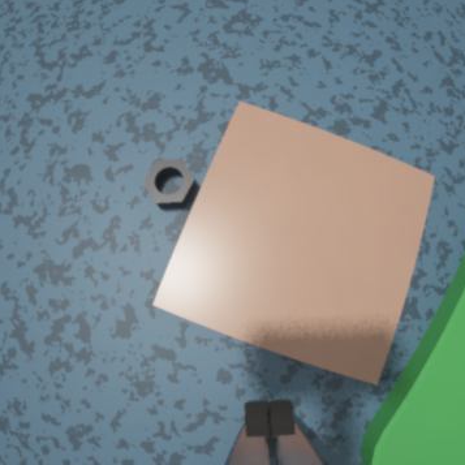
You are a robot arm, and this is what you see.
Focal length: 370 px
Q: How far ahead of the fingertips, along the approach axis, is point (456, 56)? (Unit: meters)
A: around 0.106 meters
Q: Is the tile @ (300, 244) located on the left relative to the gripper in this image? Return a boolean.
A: false
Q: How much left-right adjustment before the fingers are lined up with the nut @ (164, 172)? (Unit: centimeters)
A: left 4.3 centimeters
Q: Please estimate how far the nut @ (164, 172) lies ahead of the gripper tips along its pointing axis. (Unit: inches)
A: around 2.2 inches
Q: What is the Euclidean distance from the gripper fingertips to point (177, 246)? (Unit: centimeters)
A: around 7.7 centimeters
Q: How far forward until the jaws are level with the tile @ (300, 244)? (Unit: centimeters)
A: around 3.9 centimeters
